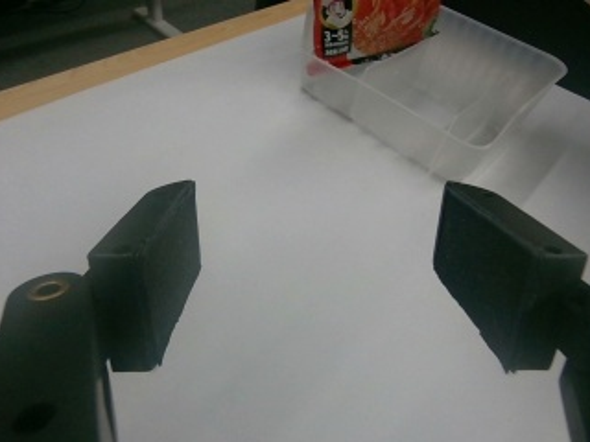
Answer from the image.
Is the camera closer to the spot at x=314, y=63 than to the spot at x=559, y=325? -> no
In this image, is the spot at x=185, y=148 over 17 centimeters away from the camera? -> yes
In three-dimensional space, how far apart are the spot at x=559, y=325 and the spot at x=166, y=229 in cm? -> That's roughly 8.0 centimeters.
Straight-line distance, the spot at x=117, y=348 to the spot at x=314, y=63 in cm? -> Approximately 39.7 centimeters.
For this image, is the camera closer to the spot at x=491, y=269 or not, when compared with the spot at x=52, y=139? -> yes
The spot at x=52, y=139 is how far from the spot at x=185, y=148 in cm? -> approx 11.9 centimeters
Compute the depth of the spot at x=166, y=229 in camera coordinates. Report lengths in cm. -> Close to 8.3 centimeters.
